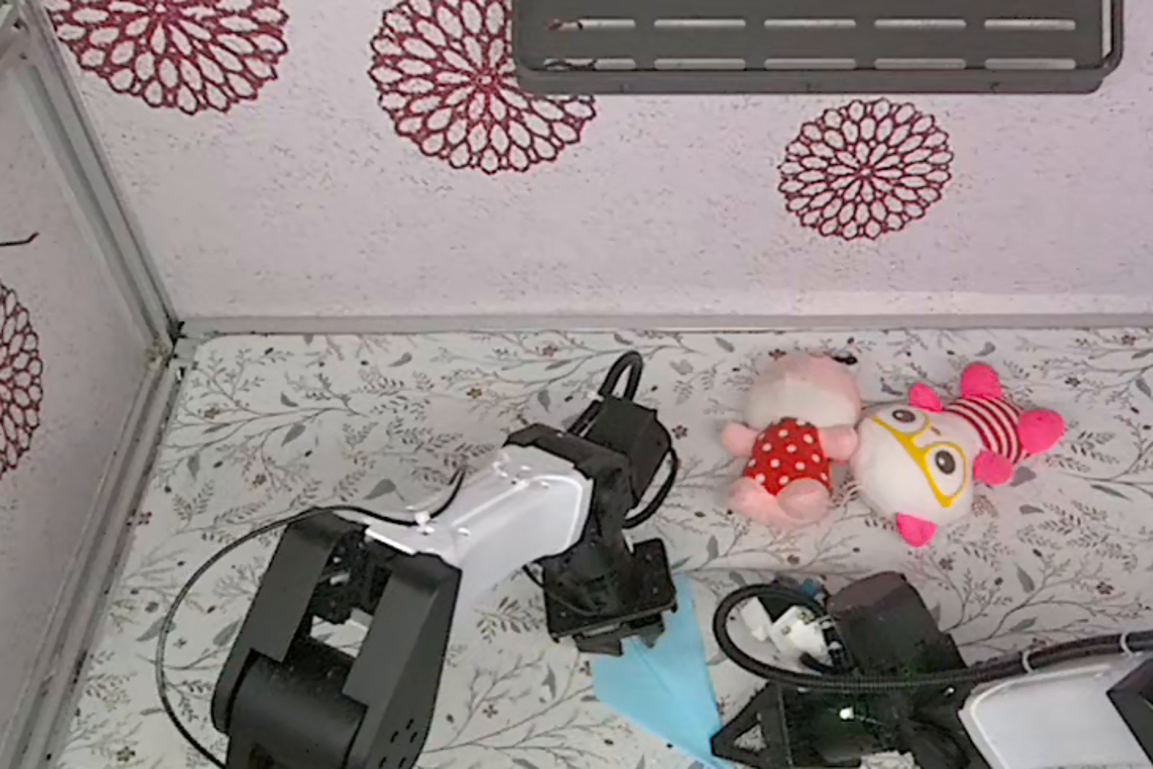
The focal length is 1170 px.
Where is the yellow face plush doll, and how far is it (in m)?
(919, 457), 1.025 m
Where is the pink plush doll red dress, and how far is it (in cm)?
(802, 410), 108.2 cm
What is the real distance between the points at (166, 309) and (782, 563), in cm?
71.2
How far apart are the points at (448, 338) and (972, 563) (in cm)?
57.8
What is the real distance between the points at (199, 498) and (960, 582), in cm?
70.5
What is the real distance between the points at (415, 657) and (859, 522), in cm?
60.4
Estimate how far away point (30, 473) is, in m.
1.045
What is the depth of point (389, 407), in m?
1.174
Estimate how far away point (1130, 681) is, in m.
0.556
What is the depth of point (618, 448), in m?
0.848
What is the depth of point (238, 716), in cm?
57.5
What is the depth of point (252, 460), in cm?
112.7
